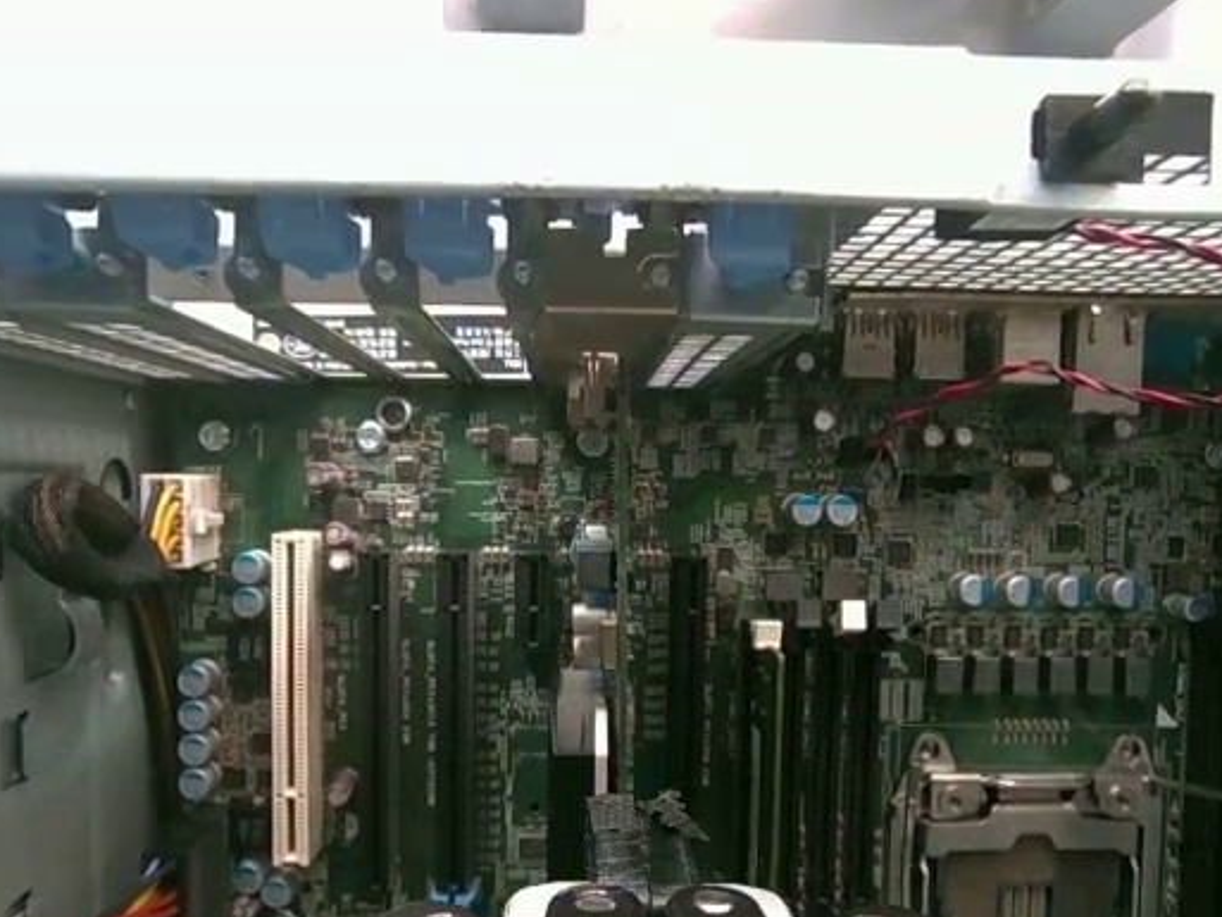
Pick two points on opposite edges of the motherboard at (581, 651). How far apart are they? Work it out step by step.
Actual span ≈ 27.3 cm
Edge pixels: (182, 649), (1188, 656)
Apparent span = sqrt((1188 - 182)^2 + (656 - 649)^2) = 1006 px
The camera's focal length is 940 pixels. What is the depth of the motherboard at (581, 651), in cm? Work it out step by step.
Depth = focal length * actual span / apparent span = 940 * 27.3 / 1006 = 25.5 cm
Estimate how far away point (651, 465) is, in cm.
25.0
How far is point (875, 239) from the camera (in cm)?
17.2
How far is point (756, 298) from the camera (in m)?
0.14
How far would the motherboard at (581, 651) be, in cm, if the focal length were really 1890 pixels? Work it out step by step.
Depth = focal length * actual span / apparent span = 1890 * 27.3 / 1006 = 51.3 cm
